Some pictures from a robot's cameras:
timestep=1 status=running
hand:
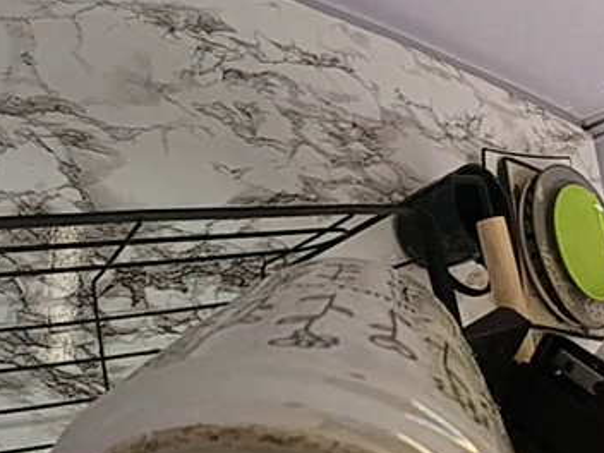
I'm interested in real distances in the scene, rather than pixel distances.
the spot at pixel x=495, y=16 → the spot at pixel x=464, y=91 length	0.11 meters
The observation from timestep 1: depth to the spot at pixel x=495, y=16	0.66 meters
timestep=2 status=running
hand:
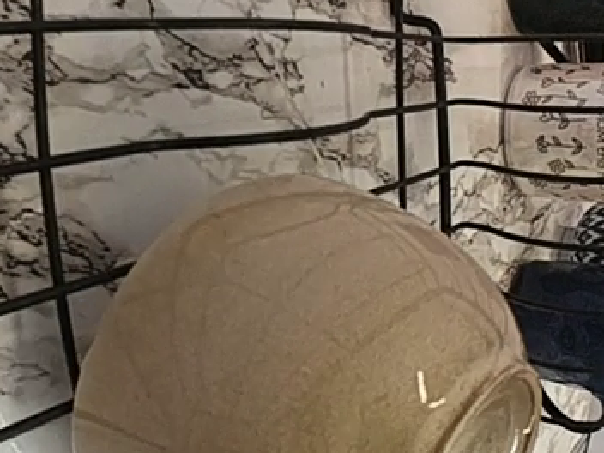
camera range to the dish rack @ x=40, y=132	0.12 meters
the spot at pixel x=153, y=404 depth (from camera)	0.10 meters
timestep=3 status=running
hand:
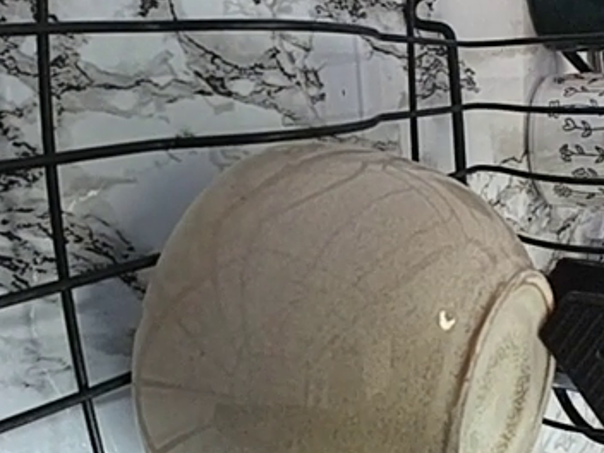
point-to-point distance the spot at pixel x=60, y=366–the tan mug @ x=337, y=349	0.08 meters
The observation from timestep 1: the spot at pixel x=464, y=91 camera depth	0.71 meters
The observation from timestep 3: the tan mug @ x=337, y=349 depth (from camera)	0.10 meters
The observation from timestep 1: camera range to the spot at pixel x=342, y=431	0.07 meters
